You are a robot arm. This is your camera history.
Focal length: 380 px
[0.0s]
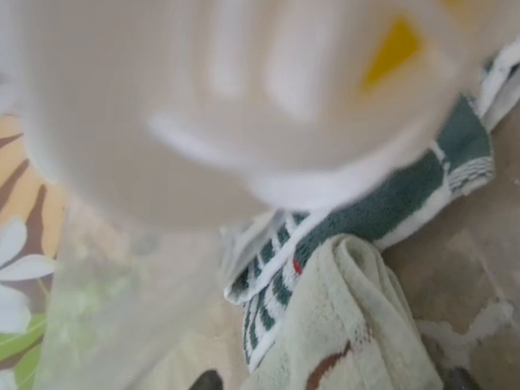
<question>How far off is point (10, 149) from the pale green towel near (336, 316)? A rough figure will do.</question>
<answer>65 cm</answer>
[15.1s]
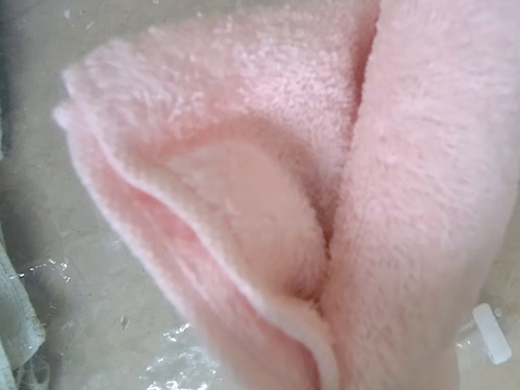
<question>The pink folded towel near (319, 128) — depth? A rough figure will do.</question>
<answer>9 cm</answer>
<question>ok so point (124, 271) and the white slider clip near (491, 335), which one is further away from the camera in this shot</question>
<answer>point (124, 271)</answer>
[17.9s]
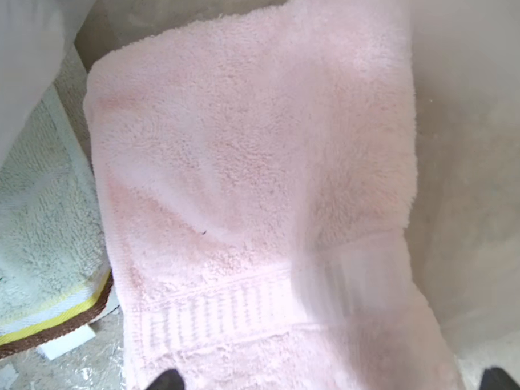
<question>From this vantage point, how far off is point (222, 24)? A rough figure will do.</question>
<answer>18 cm</answer>
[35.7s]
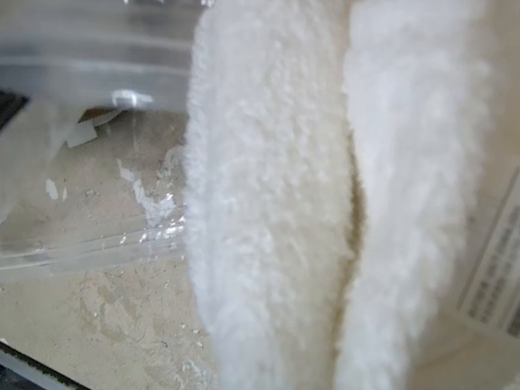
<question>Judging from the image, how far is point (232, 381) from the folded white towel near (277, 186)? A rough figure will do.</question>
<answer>3 cm</answer>
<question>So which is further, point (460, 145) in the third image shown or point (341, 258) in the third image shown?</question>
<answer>point (460, 145) in the third image shown</answer>
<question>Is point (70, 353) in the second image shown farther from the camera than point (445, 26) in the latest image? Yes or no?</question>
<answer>yes</answer>
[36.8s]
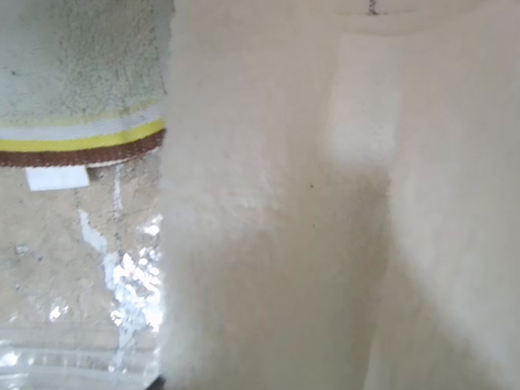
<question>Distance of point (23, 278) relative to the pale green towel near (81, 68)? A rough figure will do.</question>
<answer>10 cm</answer>
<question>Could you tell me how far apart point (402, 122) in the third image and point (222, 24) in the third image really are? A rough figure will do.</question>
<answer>9 cm</answer>
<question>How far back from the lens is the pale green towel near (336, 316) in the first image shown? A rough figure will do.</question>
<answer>12 cm</answer>
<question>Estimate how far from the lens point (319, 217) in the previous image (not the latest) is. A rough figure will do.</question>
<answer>7 cm</answer>
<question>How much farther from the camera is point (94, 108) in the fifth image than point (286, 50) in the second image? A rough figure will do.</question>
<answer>7 cm</answer>
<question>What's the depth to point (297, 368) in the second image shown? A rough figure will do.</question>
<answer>7 cm</answer>
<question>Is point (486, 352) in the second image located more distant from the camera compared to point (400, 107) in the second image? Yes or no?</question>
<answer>yes</answer>
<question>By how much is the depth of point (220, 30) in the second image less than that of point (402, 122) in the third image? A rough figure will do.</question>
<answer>5 cm</answer>
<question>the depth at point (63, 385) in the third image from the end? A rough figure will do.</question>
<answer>25 cm</answer>
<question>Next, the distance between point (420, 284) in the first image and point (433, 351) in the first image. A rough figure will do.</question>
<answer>2 cm</answer>
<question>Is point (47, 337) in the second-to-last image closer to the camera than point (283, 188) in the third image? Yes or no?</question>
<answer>no</answer>
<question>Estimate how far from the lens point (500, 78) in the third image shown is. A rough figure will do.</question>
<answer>17 cm</answer>
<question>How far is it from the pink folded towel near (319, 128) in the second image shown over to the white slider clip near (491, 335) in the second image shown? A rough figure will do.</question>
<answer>22 cm</answer>
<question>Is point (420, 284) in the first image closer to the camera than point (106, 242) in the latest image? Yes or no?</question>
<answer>yes</answer>
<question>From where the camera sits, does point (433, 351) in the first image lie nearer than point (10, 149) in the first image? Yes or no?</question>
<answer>yes</answer>
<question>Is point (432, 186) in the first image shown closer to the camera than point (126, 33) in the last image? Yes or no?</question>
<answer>yes</answer>
